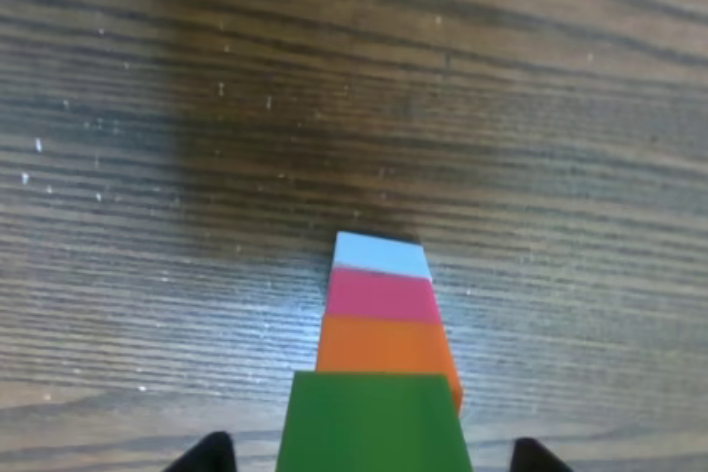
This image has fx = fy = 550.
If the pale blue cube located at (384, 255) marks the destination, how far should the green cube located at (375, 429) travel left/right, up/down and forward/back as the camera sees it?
right by 0.1 in, up by 1.2 in, forward by 2.9 in

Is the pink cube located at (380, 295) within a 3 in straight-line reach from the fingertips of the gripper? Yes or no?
yes

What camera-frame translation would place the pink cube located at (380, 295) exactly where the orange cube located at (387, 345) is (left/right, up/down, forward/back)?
right by 0.0 in, down by 0.4 in, back by 0.8 in

